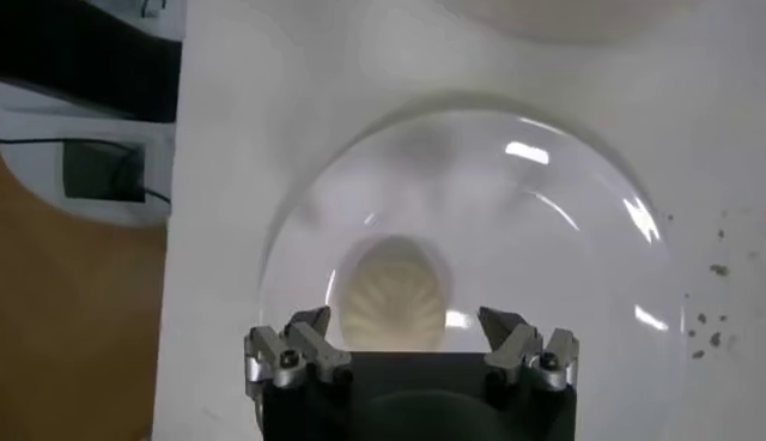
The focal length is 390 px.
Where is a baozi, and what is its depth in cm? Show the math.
Location: (394, 294)
Opposite edges: (340, 294), (447, 294)
Apparent span = 447 - 340 = 107 px
Real span ≈ 7.8 cm
Distance = focal length · real span / apparent span = 390 · 7.8 / 107 = 28.4 cm
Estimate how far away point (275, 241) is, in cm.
28.5
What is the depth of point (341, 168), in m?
0.28
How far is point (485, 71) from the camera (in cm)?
29.3
